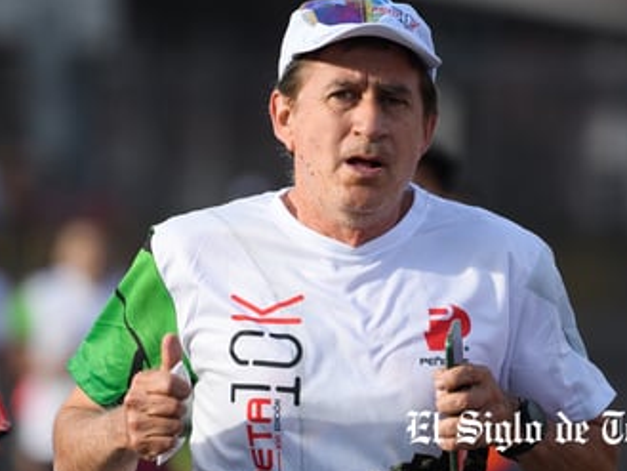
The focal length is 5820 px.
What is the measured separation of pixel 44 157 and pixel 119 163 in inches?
55.3

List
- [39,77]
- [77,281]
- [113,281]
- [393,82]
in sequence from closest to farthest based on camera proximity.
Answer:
[393,82]
[77,281]
[113,281]
[39,77]

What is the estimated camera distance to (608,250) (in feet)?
169

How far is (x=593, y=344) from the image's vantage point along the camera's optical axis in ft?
164

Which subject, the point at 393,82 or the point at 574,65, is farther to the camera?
the point at 574,65

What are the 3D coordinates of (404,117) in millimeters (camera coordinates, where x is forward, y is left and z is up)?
(9702, -152, 197)

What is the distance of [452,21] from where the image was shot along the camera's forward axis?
252ft

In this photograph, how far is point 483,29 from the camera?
79.1m

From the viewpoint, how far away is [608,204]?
51390 millimetres

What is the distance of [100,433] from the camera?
9.74 metres

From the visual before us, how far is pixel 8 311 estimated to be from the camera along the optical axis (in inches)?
1340

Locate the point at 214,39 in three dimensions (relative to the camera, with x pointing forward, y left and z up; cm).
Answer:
(7666, 131, 259)

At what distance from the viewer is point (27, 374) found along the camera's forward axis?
1111 inches

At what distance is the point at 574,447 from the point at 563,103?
40832 mm

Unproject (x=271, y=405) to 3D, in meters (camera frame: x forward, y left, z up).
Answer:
(9.75, 0.07, -0.28)

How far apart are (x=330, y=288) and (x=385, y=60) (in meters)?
0.41

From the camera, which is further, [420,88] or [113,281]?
[113,281]

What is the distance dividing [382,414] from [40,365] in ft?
58.3

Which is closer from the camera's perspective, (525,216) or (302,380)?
(302,380)

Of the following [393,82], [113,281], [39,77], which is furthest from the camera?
[39,77]

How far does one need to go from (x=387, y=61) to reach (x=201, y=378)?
2.11 feet

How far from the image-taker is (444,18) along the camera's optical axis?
76511 millimetres

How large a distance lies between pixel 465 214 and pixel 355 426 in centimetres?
61
